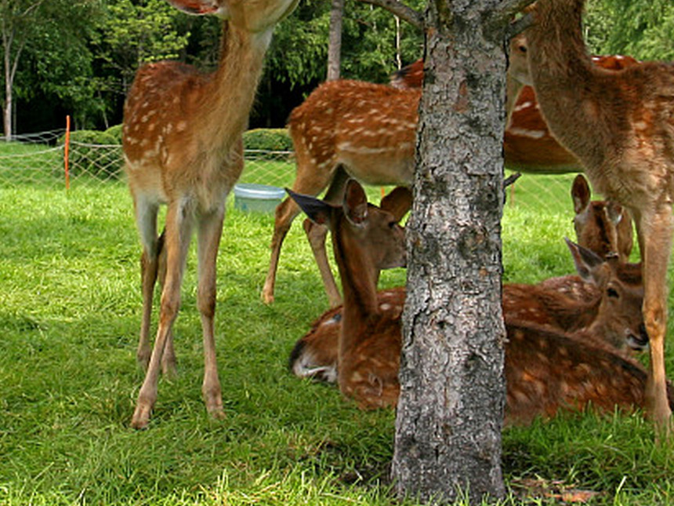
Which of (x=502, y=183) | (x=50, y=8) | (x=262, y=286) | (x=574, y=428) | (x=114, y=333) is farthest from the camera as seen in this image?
(x=50, y=8)

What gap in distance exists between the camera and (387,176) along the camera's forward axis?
22.3ft

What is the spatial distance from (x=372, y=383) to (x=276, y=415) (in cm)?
46

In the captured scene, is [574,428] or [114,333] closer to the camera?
[574,428]

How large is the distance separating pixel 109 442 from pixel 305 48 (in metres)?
34.9

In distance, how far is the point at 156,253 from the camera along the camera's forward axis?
5.63 metres

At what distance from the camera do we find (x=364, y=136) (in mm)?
6783

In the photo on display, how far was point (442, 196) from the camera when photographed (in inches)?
146

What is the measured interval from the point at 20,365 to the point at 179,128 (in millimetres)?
1389

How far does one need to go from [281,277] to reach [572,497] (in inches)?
187

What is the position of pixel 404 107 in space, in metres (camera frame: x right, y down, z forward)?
(0.40, -0.87, 6.77)

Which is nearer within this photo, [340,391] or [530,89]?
[340,391]

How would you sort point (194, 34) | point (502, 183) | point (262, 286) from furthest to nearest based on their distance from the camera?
point (194, 34) → point (262, 286) → point (502, 183)

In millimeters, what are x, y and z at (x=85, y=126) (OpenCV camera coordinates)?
(-9266, -4636, 41196)

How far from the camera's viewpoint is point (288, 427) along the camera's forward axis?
4539 mm

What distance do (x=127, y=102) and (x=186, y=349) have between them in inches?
55.3

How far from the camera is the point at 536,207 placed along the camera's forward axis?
52.4 feet

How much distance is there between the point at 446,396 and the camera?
3689 mm

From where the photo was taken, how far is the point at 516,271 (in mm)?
8665

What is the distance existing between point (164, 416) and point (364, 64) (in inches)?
1423

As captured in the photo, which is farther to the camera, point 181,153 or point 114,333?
point 114,333

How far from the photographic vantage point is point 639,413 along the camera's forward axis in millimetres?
4824

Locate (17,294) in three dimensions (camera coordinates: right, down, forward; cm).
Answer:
(-211, 27, 742)
